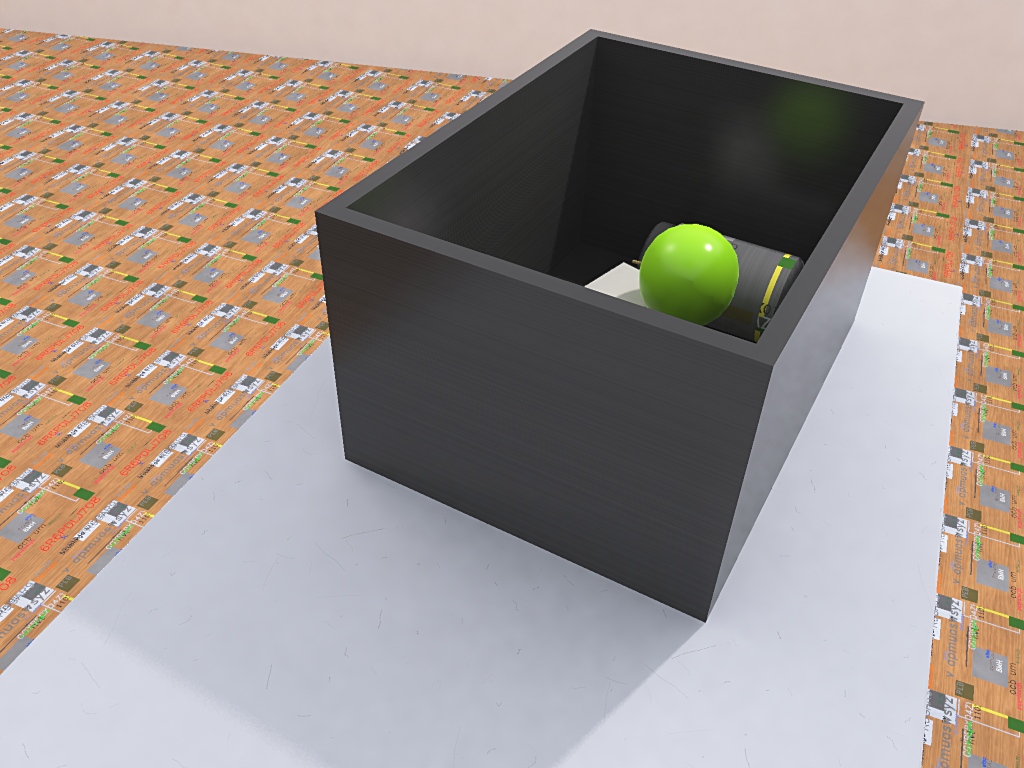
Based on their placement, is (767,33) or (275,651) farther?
(767,33)

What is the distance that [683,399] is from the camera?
524 millimetres

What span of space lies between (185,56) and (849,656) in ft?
10.768

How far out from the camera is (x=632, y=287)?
2.582 feet

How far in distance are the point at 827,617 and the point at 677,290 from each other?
25.6 centimetres

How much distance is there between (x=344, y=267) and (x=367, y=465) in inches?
7.09

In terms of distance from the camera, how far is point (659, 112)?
2.814ft

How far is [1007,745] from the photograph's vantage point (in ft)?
4.419

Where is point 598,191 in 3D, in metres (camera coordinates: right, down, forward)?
(0.087, -0.194, 0.939)

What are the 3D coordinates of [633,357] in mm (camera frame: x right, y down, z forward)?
(69, -15, 526)

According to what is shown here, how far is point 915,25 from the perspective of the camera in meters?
2.844

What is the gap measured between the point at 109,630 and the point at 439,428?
25.1 cm

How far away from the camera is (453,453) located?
65.8cm

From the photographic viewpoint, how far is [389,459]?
70.2cm

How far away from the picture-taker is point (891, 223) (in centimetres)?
250.2

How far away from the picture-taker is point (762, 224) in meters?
0.868

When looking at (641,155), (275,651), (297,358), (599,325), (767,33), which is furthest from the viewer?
(767,33)

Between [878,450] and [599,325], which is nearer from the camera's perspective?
[599,325]

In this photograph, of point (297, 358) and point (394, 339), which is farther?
point (297, 358)

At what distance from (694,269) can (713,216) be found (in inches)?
8.33

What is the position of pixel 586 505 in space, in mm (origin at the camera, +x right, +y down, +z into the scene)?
(49, 80, 617)

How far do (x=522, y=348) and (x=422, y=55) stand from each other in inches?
113.13

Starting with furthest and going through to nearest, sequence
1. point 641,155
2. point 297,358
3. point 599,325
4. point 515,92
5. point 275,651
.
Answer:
point 297,358 > point 641,155 > point 515,92 > point 275,651 > point 599,325
